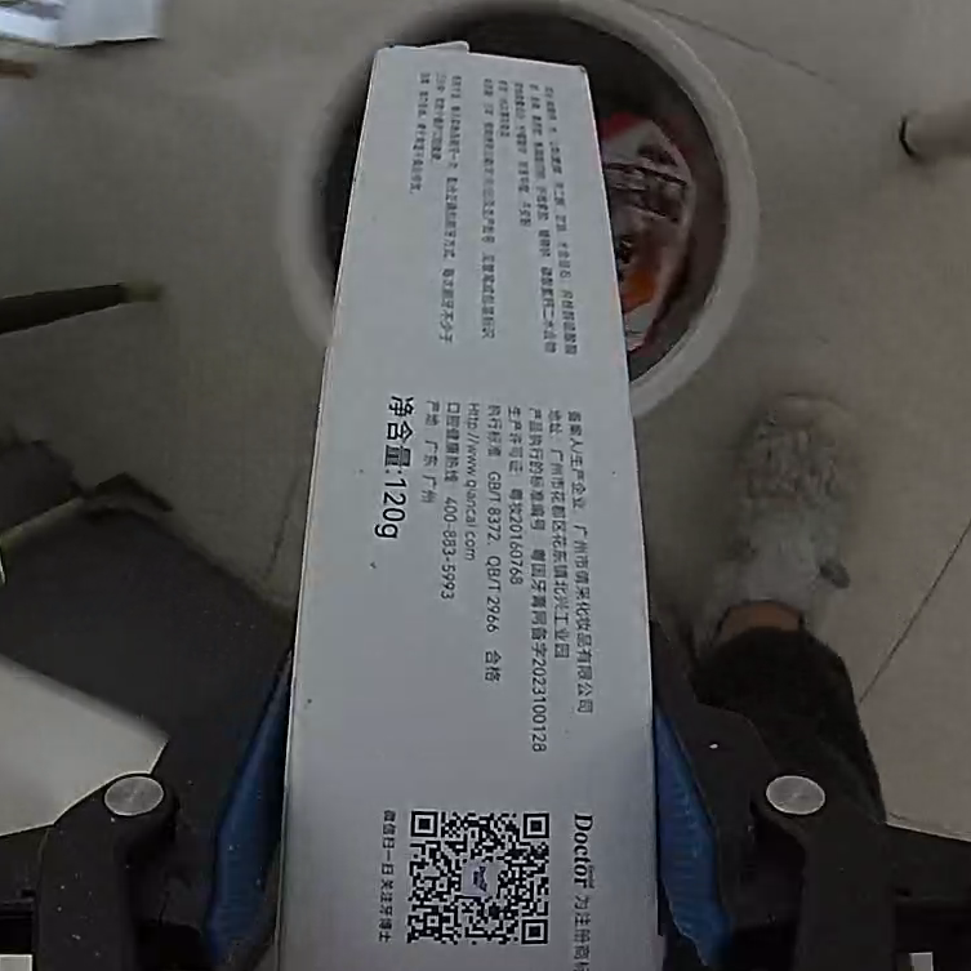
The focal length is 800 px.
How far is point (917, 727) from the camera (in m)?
0.619
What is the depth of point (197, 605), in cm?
72.3
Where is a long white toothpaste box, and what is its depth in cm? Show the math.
Position in the image: (473, 466)
Edges: (295, 642), (648, 645)
Apparent size = √((648 − 295)² + (645 − 642)²) = 353 px
Actual size ≈ 4.5 cm
Depth = focal length × actual size / apparent size = 800 × 4.5 / 353 = 10.2 cm
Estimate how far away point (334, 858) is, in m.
0.084
